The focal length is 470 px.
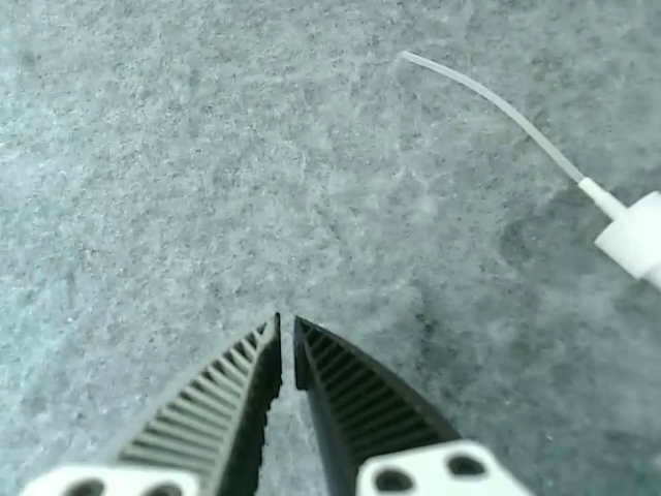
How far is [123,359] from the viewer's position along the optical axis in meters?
0.190

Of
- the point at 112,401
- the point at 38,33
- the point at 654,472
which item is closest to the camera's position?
the point at 654,472

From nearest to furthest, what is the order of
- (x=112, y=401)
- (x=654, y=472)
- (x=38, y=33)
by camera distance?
(x=654, y=472)
(x=112, y=401)
(x=38, y=33)

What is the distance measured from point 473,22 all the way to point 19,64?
0.227 metres

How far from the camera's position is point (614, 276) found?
161 millimetres

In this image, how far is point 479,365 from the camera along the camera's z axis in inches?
6.44

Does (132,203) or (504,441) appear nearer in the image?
(504,441)

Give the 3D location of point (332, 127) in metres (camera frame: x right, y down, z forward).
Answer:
(0.002, -0.052, 0.196)

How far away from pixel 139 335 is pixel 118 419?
33 millimetres

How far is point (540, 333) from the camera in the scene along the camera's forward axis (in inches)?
6.39

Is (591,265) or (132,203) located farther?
(132,203)

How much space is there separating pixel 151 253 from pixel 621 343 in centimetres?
18.1

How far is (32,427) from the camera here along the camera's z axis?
191mm

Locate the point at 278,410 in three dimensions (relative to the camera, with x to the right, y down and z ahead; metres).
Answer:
(-0.018, 0.059, 0.172)

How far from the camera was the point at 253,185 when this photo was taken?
197 mm

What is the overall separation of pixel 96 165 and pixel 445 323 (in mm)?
170

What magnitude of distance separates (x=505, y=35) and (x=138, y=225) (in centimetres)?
17.3

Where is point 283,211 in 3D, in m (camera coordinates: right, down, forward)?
(-0.018, -0.017, 0.191)

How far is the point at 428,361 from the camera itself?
0.167 m

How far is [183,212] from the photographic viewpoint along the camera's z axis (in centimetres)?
20.0

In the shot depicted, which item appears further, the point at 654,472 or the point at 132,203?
the point at 132,203

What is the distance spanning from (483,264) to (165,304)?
0.127m

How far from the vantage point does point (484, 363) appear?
16.3 centimetres
